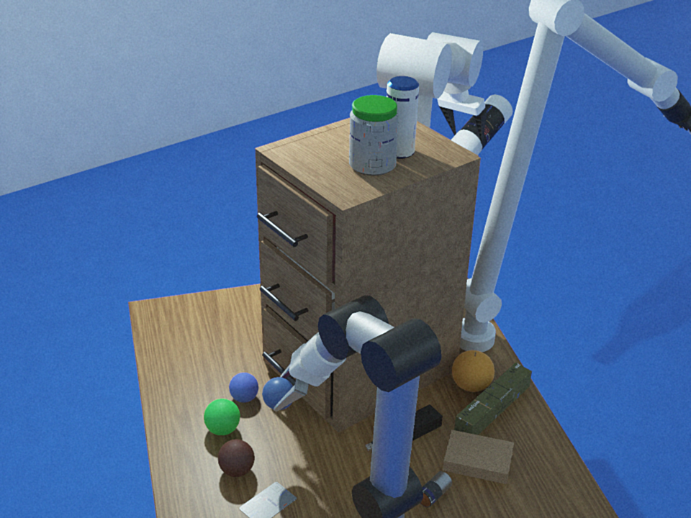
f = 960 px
distance camera the can @ (406,112) The can @ (406,112) appears at a camera distance of 1.61m.
distance camera the box @ (478,457) The box @ (478,457) appears at a camera distance of 1.71m.
distance camera the jar @ (373,134) The jar @ (373,134) appears at a camera distance of 1.56m.
